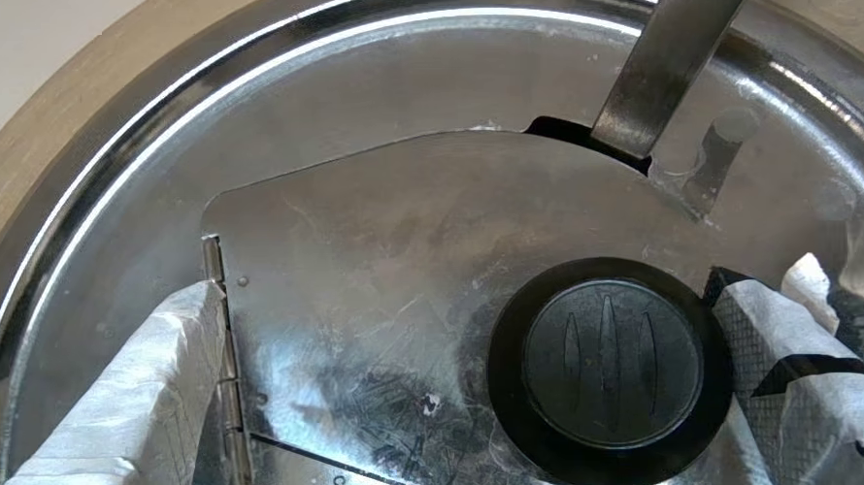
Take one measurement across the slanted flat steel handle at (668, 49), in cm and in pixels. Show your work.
True size ~ 1.5 cm
Endpoints: (640, 33), (701, 69)
Apparent size = sqrt((701 - 640)**2 + (69 - 33)**2) = 71 px
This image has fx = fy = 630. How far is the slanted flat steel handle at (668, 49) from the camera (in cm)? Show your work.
Depth = focal length * true size / apparent size = 630 * 1.5 / 71 = 13.3 cm
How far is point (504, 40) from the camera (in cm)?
16.2
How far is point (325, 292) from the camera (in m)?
0.14
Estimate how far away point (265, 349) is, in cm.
13.6
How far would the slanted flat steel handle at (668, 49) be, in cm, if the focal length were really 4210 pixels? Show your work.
Depth = focal length * true size / apparent size = 4210 * 1.5 / 71 = 88.9 cm
